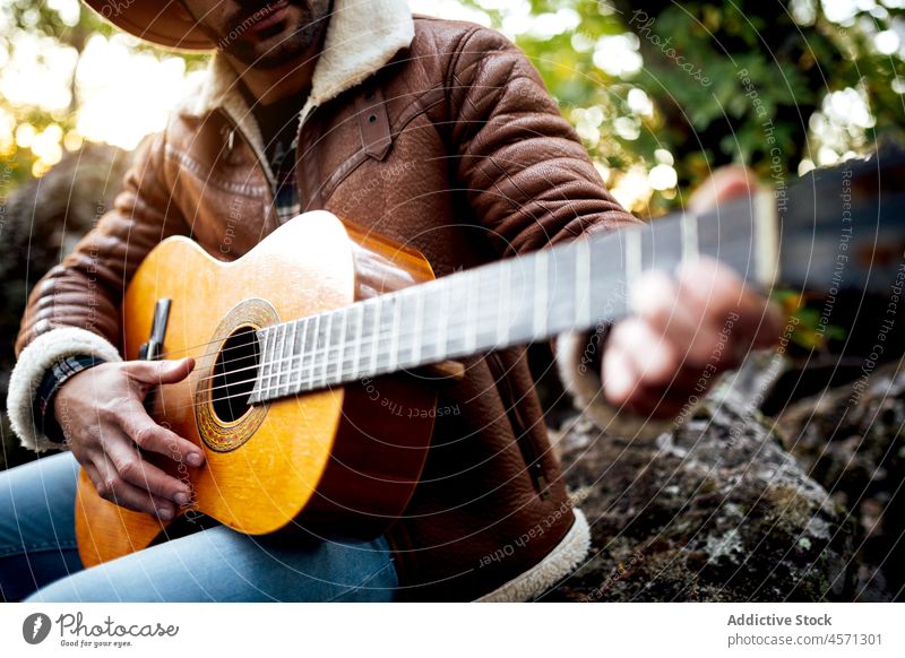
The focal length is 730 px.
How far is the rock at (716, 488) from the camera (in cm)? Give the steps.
Opposite edges: (539, 599), (852, 597)
Real size ≈ 36.0 cm
Size in the image = √((852 - 539)² + (599 - 597)²) = 313 px
Depth = focal length × real size / size in the image = 730 × 36.0 / 313 = 84.0 cm
